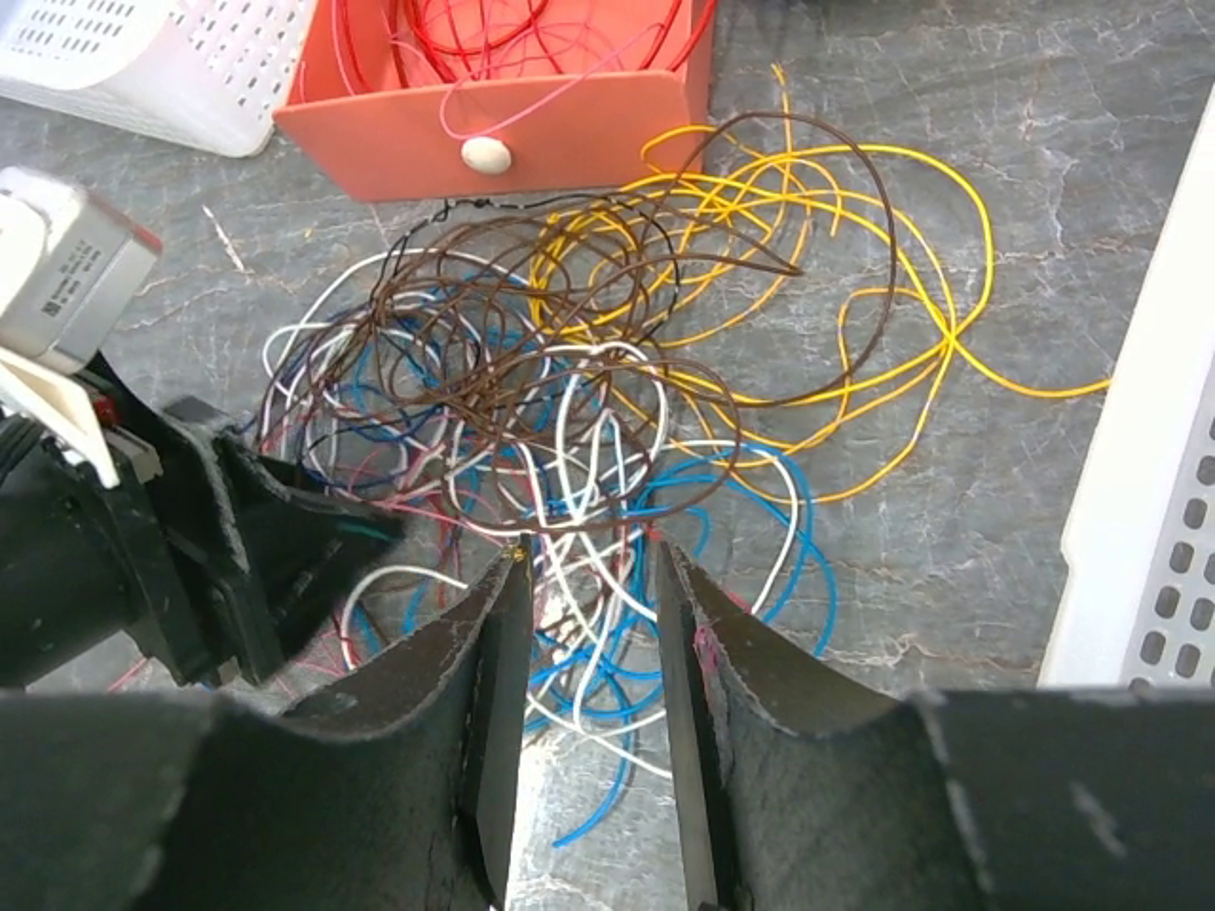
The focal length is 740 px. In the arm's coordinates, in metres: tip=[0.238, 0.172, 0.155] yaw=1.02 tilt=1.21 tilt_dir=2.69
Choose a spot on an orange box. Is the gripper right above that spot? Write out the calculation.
Orange box: pixel (382, 143)
Where the gripper would land: (700, 630)
Offset right in the picture ≈ -0.124 m
Offset up in the picture ≈ 0.214 m
Picture right, in the arm's axes = (cos(yaw), sin(yaw)) = (cos(1.02), sin(1.02)) = (0.523, 0.852)
Picture up, in the arm's axes = (-sin(yaw), cos(yaw)) = (-0.852, 0.523)
Move = offset right × picture right + offset up × picture up = -0.124 × (0.523, 0.852) + 0.214 × (-0.852, 0.523) = (-0.247, 0.006) m
Target = tip + move = (0.238, 0.172) + (-0.247, 0.006) = (-0.009, 0.178) m
Distance to move = √((-0.247)² + 0.006²) = 0.247 m
Lined up (within 0.02 m)? 0.247 ≥ 0.02, so no
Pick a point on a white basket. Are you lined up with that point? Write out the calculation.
White basket: pixel (179, 71)
Where the gripper would land: (700, 630)
Offset right in the picture ≈ -0.210 m
Offset up in the picture ≈ 0.247 m
Picture right, in the arm's axes = (cos(yaw), sin(yaw)) = (cos(1.02), sin(1.02)) = (0.523, 0.852)
Picture up, in the arm's axes = (-sin(yaw), cos(yaw)) = (-0.852, 0.523)
Move = offset right × picture right + offset up × picture up = -0.210 × (0.523, 0.852) + 0.247 × (-0.852, 0.523) = (-0.320, -0.050) m
Target = tip + move = (0.238, 0.172) + (-0.320, -0.050) = (-0.082, 0.122) m
Distance to move = √((-0.320)² + (-0.050)²) = 0.324 m
Lined up (within 0.02 m)? 0.324 ≥ 0.02, so no
